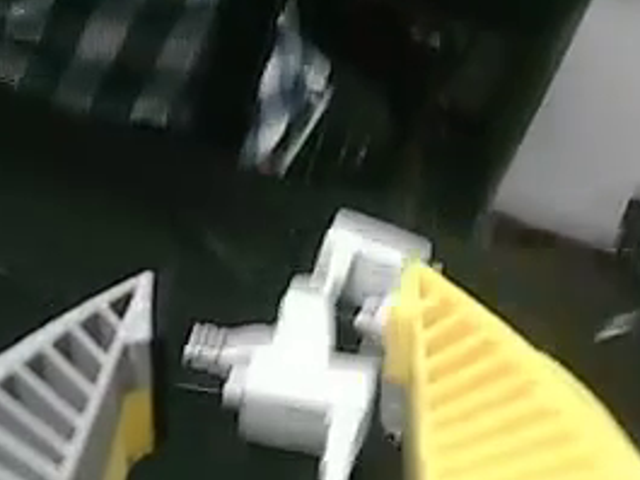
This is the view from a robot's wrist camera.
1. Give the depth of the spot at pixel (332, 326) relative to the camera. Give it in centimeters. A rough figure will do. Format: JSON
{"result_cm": 47}
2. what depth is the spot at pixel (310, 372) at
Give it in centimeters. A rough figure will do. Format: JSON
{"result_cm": 43}
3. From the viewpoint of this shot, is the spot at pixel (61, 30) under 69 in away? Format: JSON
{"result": true}
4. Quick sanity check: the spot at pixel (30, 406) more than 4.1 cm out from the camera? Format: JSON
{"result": true}
